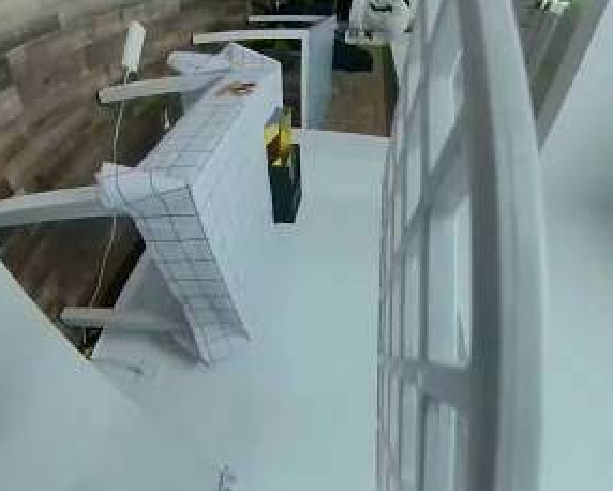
Let me know how far beyond the surface at (275, 333) the surface at (121, 271) sits along the viewing direction. Use m.
0.24
Checking: how far is the surface at (566, 303) from my camera right now (m)?
1.12
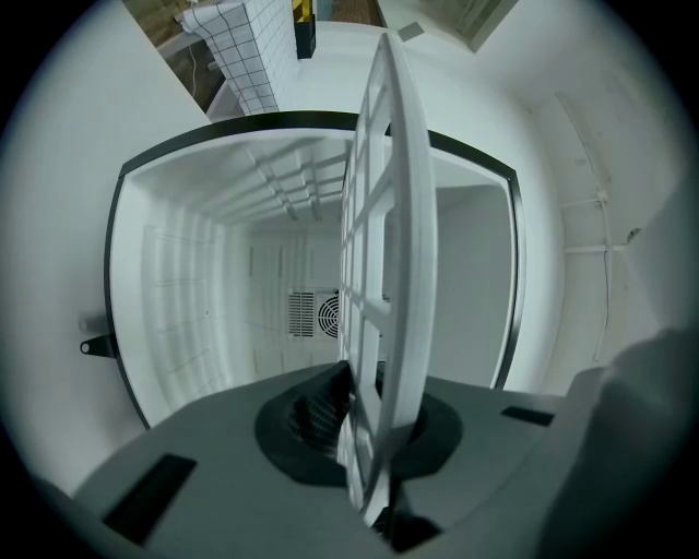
Let me know how far beyond the surface at (475, 174) the surface at (488, 273) sits along the viewing direction. Use m.
0.03
Checking: how far is the surface at (263, 339) from my camera right now (m)?
0.30
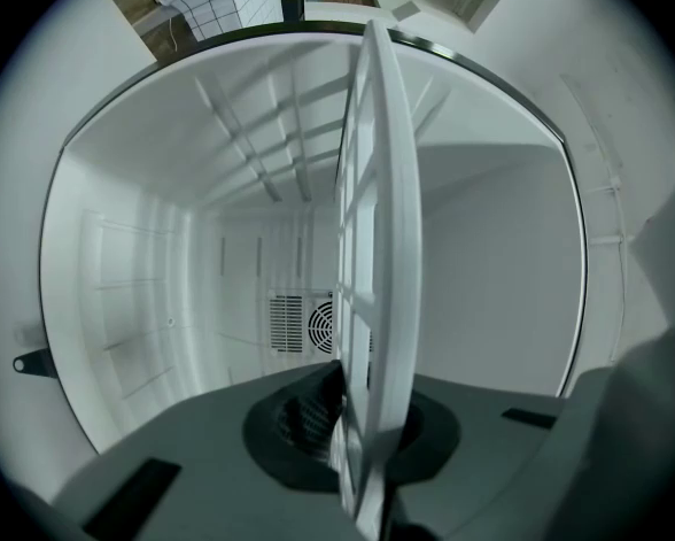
Let me know how far beyond the surface at (237, 194) the surface at (233, 283) sits along the viewing direction. Use m.
0.05
Checking: how far is the round vent at (324, 327) from my camera right now (m)?
0.24
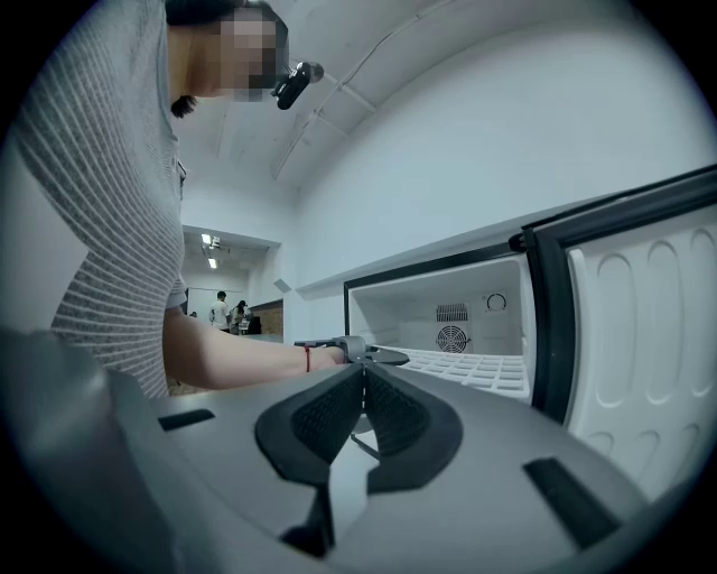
Let me know how far beyond the surface at (467, 327) the surface at (244, 173) sits along the viewing direction. Use m.
1.50
Checking: how far is the surface at (397, 283) from my camera right now (m)?
0.34
